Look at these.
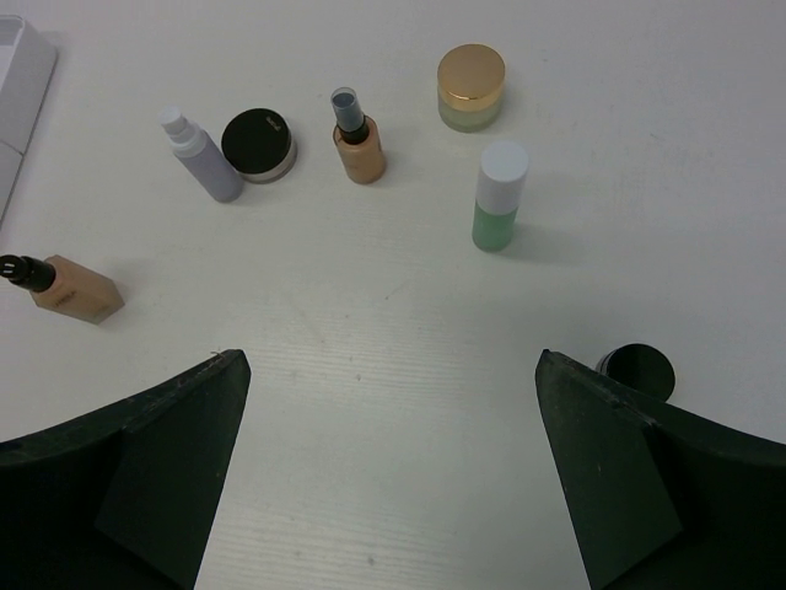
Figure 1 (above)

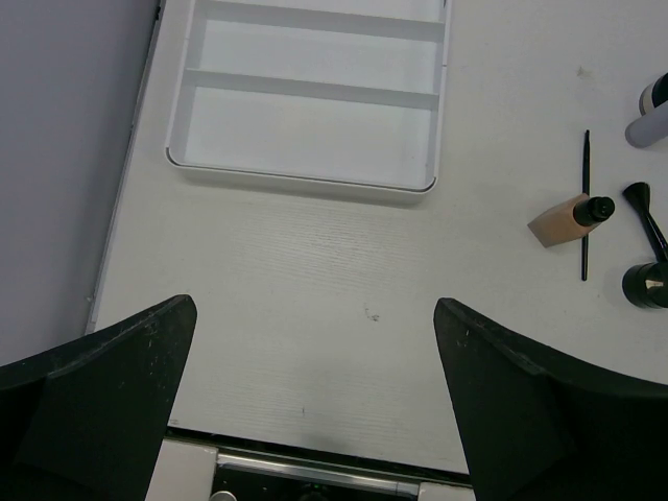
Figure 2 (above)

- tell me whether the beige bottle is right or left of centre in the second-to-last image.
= left
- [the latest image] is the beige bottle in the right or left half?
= right
